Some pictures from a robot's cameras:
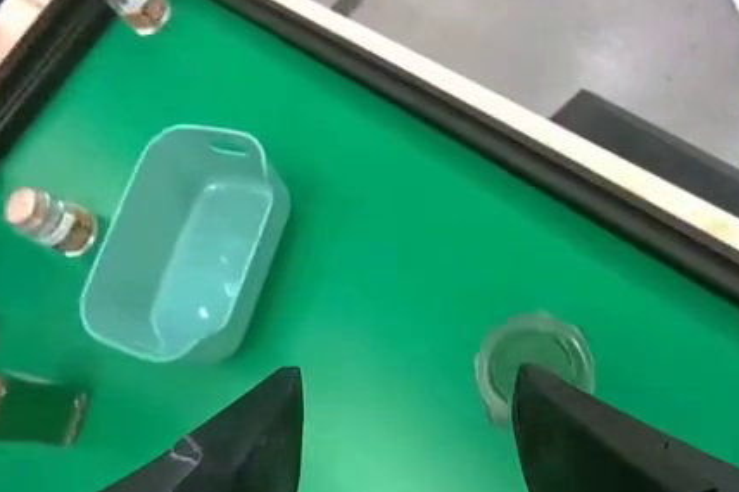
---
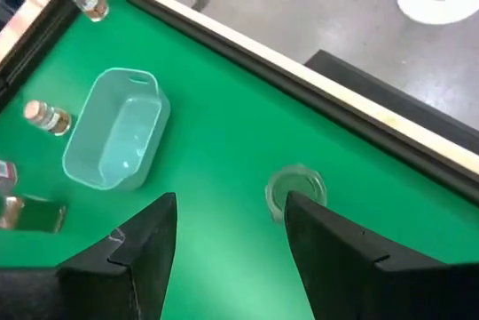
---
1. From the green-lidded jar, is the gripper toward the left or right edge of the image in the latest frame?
Right
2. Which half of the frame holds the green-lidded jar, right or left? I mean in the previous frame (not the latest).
Left
